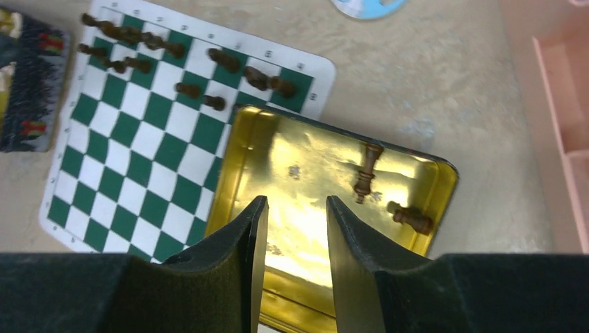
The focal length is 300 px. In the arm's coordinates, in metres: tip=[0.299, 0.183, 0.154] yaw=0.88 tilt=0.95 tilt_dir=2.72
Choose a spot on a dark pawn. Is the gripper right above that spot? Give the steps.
Dark pawn: at (215, 102)
Going straight down, the gripper lands at: (351, 188)
Gap right in the image: about -0.137 m
Gap up in the image: about 0.087 m
Image right, in the arm's axes = (cos(yaw), sin(yaw)) = (cos(0.88), sin(0.88)) = (0.637, 0.771)
Image up, in the arm's axes = (-sin(yaw), cos(yaw)) = (-0.771, 0.637)
Move = gap right * image right + gap up * image up = -0.137 * (0.637, 0.771) + 0.087 * (-0.771, 0.637) = (-0.154, -0.050) m
Target = tip + move = (0.299, 0.183) + (-0.154, -0.050) = (0.145, 0.133) m
Distance to move = sqrt((-0.154)^2 + (-0.050)^2) = 0.162 m
Lined up (within 0.02 m)? 0.162 >= 0.02, so no
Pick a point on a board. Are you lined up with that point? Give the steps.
Board: at (142, 137)
Going straight down, the gripper lands at: (351, 188)
Gap right in the image: about -0.248 m
Gap up in the image: about 0.057 m
Image right, in the arm's axes = (cos(yaw), sin(yaw)) = (cos(0.88), sin(0.88)) = (0.637, 0.771)
Image up, in the arm's axes = (-sin(yaw), cos(yaw)) = (-0.771, 0.637)
Move = gap right * image right + gap up * image up = -0.248 * (0.637, 0.771) + 0.057 * (-0.771, 0.637) = (-0.202, -0.155) m
Target = tip + move = (0.299, 0.183) + (-0.202, -0.155) = (0.097, 0.028) m
Distance to move = sqrt((-0.202)^2 + (-0.155)^2) = 0.255 m
Lined up (within 0.02 m)? 0.255 >= 0.02, so no
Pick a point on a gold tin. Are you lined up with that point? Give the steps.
Gold tin: at (293, 157)
Going straight down, the gripper lands at: (351, 188)
Gap right in the image: about -0.053 m
Gap up in the image: about 0.029 m
Image right, in the arm's axes = (cos(yaw), sin(yaw)) = (cos(0.88), sin(0.88)) = (0.637, 0.771)
Image up, in the arm's axes = (-sin(yaw), cos(yaw)) = (-0.771, 0.637)
Move = gap right * image right + gap up * image up = -0.053 * (0.637, 0.771) + 0.029 * (-0.771, 0.637) = (-0.056, -0.022) m
Target = tip + move = (0.299, 0.183) + (-0.056, -0.022) = (0.243, 0.161) m
Distance to move = sqrt((-0.056)^2 + (-0.022)^2) = 0.060 m
Lined up (within 0.02 m)? 0.060 >= 0.02, so no
